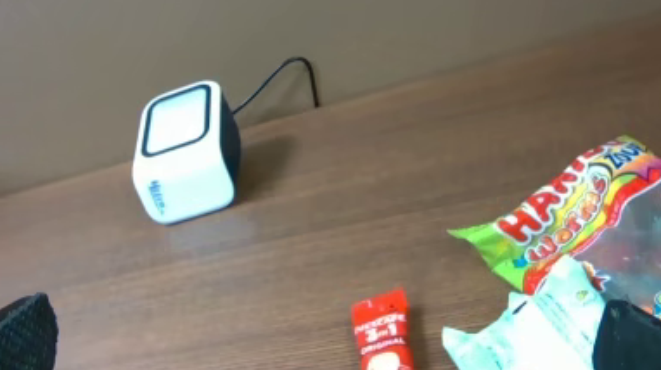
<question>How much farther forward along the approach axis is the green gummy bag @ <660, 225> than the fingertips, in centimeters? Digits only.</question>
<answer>16.8</answer>
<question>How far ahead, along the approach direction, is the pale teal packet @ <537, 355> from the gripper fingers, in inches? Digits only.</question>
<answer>4.4</answer>
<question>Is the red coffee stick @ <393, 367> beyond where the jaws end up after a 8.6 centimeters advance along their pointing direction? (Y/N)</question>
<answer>Y</answer>
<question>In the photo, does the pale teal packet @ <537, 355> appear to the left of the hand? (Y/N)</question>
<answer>N</answer>
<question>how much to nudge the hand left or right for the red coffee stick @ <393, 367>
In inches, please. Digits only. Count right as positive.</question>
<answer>1.3</answer>
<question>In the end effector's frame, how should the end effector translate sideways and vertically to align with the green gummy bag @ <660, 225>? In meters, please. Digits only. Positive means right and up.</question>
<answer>0.172, -0.098</answer>
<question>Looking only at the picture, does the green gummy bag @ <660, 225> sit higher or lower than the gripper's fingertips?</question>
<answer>higher</answer>
